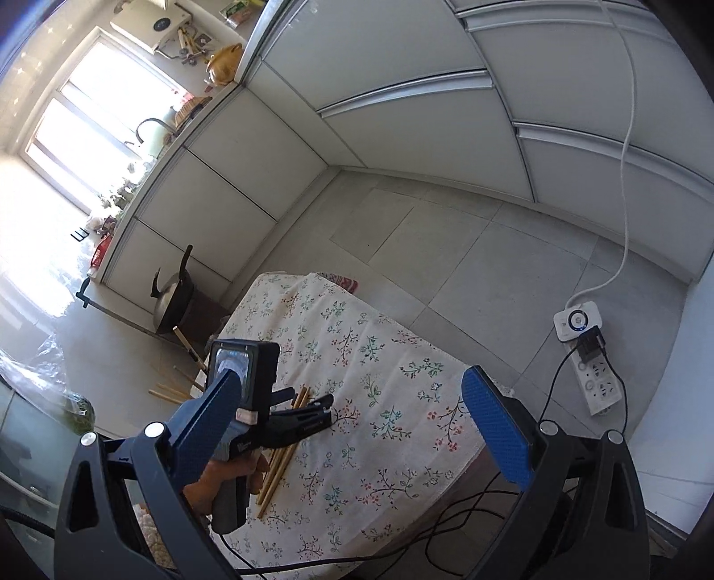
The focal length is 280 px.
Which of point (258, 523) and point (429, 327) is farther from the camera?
point (429, 327)

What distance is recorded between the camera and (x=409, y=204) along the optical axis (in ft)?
3.00

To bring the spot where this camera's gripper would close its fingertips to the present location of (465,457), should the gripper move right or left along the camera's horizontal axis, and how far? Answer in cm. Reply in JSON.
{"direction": "right", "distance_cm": 11.4}

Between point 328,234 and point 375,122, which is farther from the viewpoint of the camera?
point 328,234

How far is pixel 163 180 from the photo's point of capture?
0.97 meters

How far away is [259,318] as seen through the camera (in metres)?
0.61

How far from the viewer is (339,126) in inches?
33.74

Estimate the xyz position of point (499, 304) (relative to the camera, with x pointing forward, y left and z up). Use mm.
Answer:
(551, -327, -20)

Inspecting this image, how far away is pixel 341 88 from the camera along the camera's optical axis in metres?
0.61

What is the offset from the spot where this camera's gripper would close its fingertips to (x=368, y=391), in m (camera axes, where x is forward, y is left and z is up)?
(0.219, -0.020, -0.091)

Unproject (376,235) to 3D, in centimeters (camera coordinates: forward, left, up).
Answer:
(94.2, -8.4, 20.9)

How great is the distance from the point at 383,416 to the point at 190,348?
296 millimetres

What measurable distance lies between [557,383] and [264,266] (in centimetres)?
136.3

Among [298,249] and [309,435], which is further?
[298,249]

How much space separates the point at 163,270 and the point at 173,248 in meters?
0.12

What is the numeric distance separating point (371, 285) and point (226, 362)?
0.62 metres

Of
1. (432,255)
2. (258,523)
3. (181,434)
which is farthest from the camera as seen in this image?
(432,255)

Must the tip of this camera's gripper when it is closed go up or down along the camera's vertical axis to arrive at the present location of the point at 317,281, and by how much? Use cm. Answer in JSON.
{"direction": "up", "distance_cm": 6.4}

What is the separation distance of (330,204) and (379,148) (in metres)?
0.51

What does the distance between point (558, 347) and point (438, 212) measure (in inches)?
21.55

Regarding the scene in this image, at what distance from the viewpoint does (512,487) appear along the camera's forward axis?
1.118 ft

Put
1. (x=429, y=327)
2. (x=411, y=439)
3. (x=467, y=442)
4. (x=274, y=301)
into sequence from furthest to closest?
1. (x=429, y=327)
2. (x=274, y=301)
3. (x=411, y=439)
4. (x=467, y=442)

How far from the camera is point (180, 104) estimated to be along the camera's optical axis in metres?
1.18

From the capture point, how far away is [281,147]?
1.18 meters

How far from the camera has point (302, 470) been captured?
0.34 metres

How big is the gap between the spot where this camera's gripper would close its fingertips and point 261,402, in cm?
14.6

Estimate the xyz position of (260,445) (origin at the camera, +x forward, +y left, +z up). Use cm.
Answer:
(21.8, 8.5, -13.9)
